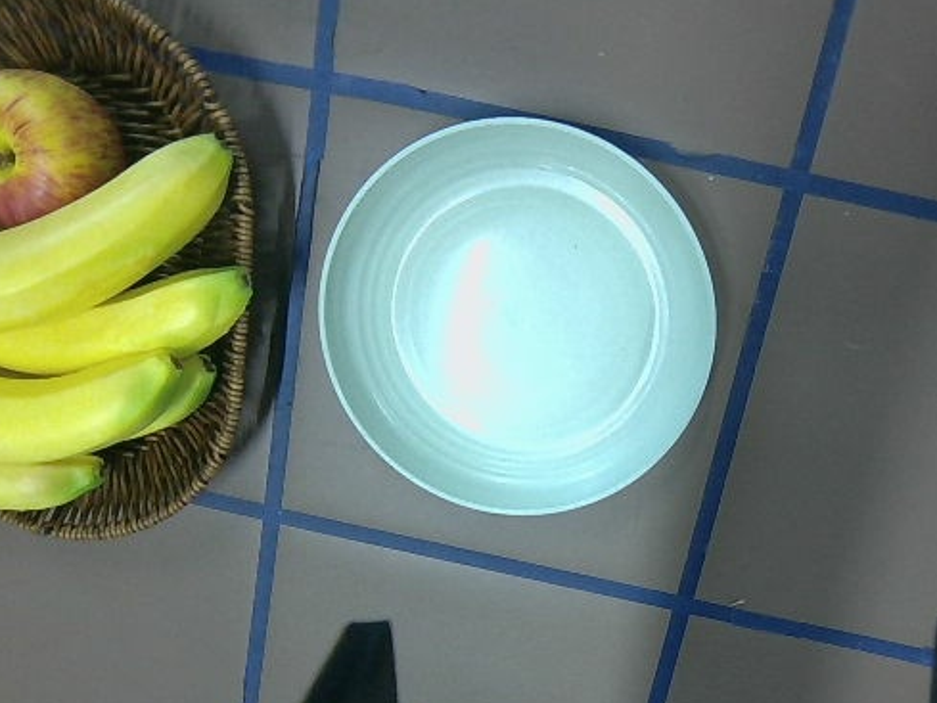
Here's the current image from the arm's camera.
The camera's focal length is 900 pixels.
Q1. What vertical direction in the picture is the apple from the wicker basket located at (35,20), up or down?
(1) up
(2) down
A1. 2

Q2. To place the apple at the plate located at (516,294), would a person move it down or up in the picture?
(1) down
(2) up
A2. 1

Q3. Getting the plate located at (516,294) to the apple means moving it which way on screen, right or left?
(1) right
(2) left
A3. 2

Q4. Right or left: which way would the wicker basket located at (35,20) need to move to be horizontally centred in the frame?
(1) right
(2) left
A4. 1

